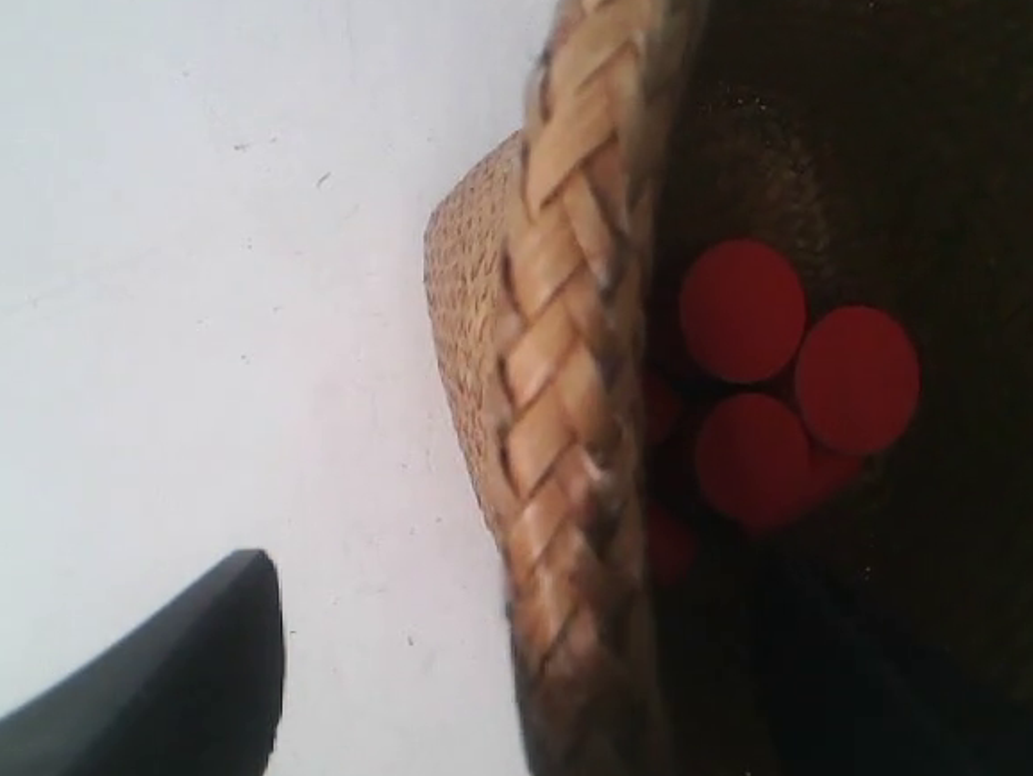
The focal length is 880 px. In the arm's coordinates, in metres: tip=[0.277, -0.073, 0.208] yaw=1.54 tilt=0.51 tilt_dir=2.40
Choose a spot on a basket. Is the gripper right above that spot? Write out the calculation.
Basket: at (878, 131)
Going straight down, the gripper lands at: (520, 611)
Error right in the picture ≈ 0.195 m
Error up in the picture ≈ 0.127 m
Picture right, in the arm's axes = (cos(yaw), sin(yaw)) = (cos(1.54), sin(1.54)) = (0.031, 1.000)
Picture up, in the arm's axes = (-sin(yaw), cos(yaw)) = (-1.000, 0.031)
Move = error right × picture right + error up × picture up = 0.195 × (0.031, 1.000) + 0.127 × (-1.000, 0.031) = (-0.121, 0.199) m
Target = tip + move = (0.277, -0.073) + (-0.121, 0.199) = (0.156, 0.126) m
Distance to move = √((-0.121)² + 0.199²) = 0.233 m
Lined up (within 0.02 m)? 0.233 ≥ 0.02, so no
